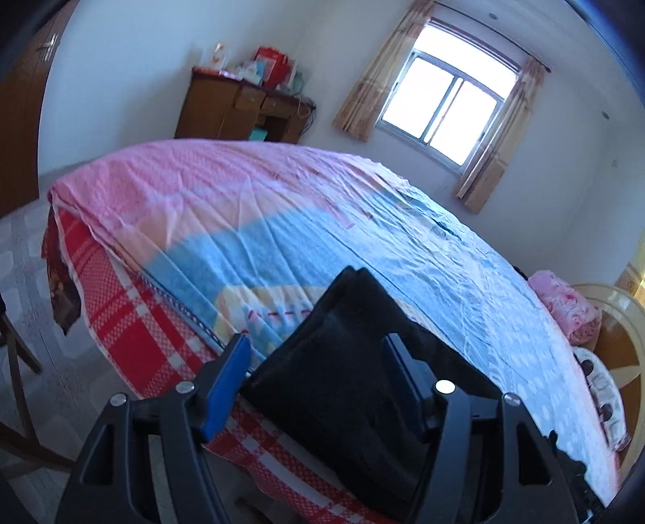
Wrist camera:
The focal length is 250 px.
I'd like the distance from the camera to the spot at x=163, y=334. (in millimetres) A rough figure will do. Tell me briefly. The spot at x=163, y=334 lies at roughly 106 millimetres from the camera.
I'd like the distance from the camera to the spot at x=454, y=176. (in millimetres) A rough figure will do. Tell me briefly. The spot at x=454, y=176 lies at roughly 1881 millimetres from the camera.
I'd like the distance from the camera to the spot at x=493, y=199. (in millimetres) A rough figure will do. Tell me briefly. The spot at x=493, y=199 lies at roughly 1777 millimetres from the camera.
